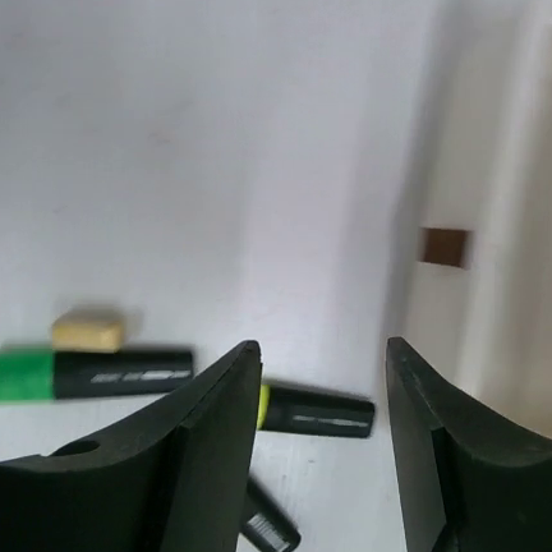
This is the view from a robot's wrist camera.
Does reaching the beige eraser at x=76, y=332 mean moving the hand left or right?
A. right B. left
B. left
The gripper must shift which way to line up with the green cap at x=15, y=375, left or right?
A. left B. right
A. left
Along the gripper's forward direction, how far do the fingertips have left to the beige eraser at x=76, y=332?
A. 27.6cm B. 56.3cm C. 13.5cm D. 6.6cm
D. 6.6cm
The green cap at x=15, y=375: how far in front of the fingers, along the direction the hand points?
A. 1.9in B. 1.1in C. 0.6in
A. 1.9in
